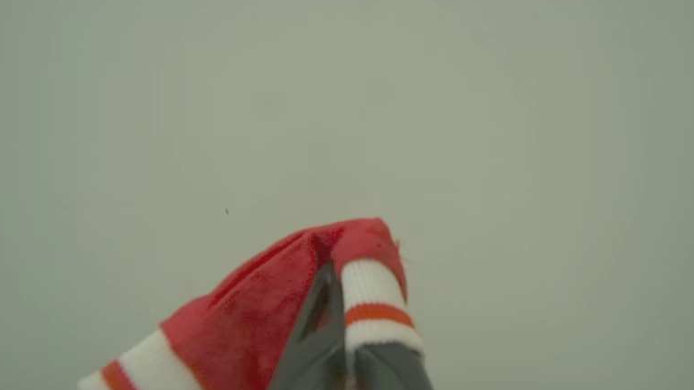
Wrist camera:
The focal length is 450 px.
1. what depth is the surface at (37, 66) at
0.552 m.
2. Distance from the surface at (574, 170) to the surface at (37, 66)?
0.609 m.
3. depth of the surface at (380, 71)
0.456 m.
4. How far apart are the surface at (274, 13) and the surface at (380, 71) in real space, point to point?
0.121 m.
